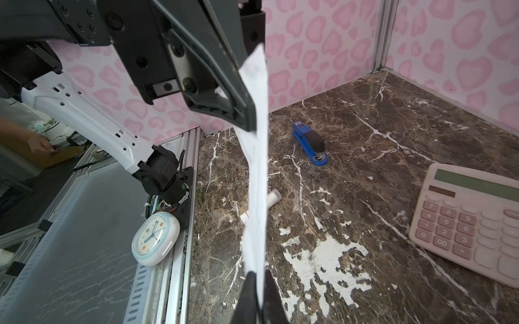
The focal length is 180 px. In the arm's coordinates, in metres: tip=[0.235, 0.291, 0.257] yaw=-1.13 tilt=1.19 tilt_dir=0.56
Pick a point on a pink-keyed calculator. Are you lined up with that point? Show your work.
Pink-keyed calculator: at (465, 219)
Where the gripper would land, going straight down: (302, 307)
Error right in the picture ~ 0.265 m
Error up in the picture ~ 0.092 m
Picture right, in the arm's axes = (cos(yaw), sin(yaw)) = (cos(-1.13), sin(-1.13)) = (0.427, -0.904)
Picture up, in the arm's axes = (-sin(yaw), cos(yaw)) = (0.904, 0.427)
Move = error right * picture right + error up * picture up = 0.265 * (0.427, -0.904) + 0.092 * (0.904, 0.427) = (0.196, -0.200) m
Goal = tip + move = (0.235, 0.291) + (0.196, -0.200) = (0.431, 0.091) m
Length of the move = sqrt(0.196**2 + (-0.200)**2) = 0.280 m
Lined up (within 0.02 m)? 0.280 >= 0.02, so no
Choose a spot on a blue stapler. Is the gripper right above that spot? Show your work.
Blue stapler: at (307, 136)
Where the gripper would land, going straight down: (302, 307)
Error right in the picture ~ 0.066 m
Error up in the picture ~ 0.313 m
Picture right, in the arm's axes = (cos(yaw), sin(yaw)) = (cos(-1.13), sin(-1.13)) = (0.427, -0.904)
Picture up, in the arm's axes = (-sin(yaw), cos(yaw)) = (0.904, 0.427)
Move = error right * picture right + error up * picture up = 0.066 * (0.427, -0.904) + 0.313 * (0.904, 0.427) = (0.311, 0.074) m
Goal = tip + move = (0.235, 0.291) + (0.311, 0.074) = (0.546, 0.365) m
Length of the move = sqrt(0.311**2 + 0.074**2) = 0.320 m
Lined up (within 0.02 m)? 0.320 >= 0.02, so no
